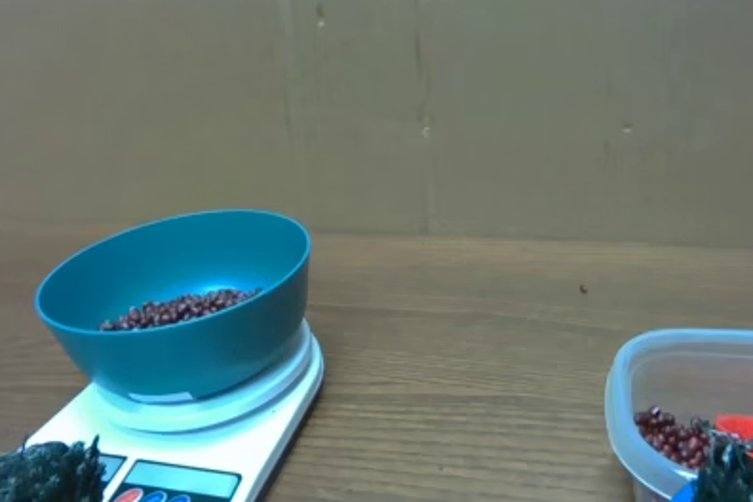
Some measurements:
### Which side edge, left or right, could the bowl at [221, 250] reach with the shorter sideways trip?
left

### If you ran np.fliplr on the photo, which side would the scale at [191, 451] appear on, left or right?
right

### Pushing it away from the image centre, which direction does the scale at [191, 451] go: left or right?
left

